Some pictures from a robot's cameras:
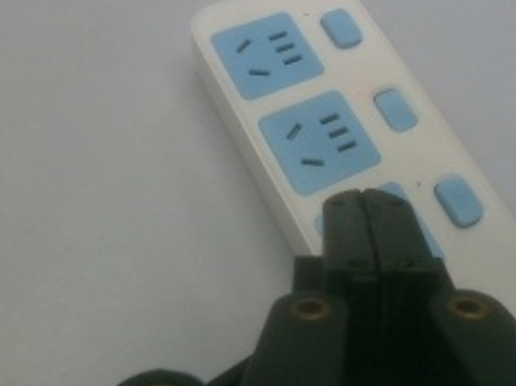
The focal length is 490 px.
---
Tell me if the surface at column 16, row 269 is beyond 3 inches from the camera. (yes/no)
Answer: yes
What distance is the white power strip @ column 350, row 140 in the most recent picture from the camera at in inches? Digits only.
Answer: 6.7
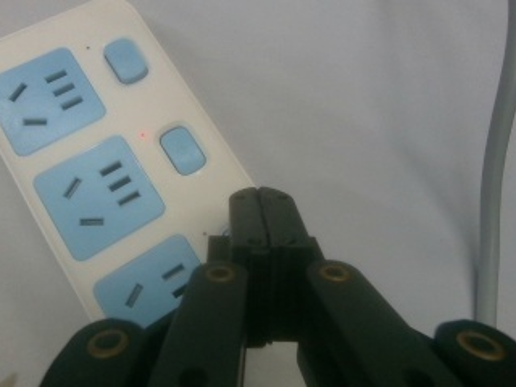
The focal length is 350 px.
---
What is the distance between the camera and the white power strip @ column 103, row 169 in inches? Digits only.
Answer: 4.6
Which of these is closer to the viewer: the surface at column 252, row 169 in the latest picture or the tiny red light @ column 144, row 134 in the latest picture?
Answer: tiny red light @ column 144, row 134 in the latest picture
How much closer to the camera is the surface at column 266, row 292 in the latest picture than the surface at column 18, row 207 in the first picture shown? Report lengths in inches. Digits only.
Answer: 4.4
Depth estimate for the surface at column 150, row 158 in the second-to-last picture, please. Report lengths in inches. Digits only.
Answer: 7.9
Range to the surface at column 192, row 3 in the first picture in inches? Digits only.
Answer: 9.1
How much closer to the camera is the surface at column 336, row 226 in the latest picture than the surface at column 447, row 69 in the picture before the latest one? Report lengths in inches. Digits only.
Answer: 2.3
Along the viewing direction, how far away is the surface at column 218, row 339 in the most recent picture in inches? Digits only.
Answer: 2.1
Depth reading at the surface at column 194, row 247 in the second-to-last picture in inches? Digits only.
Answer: 7.3
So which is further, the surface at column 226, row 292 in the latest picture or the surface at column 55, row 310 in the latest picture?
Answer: surface at column 55, row 310 in the latest picture
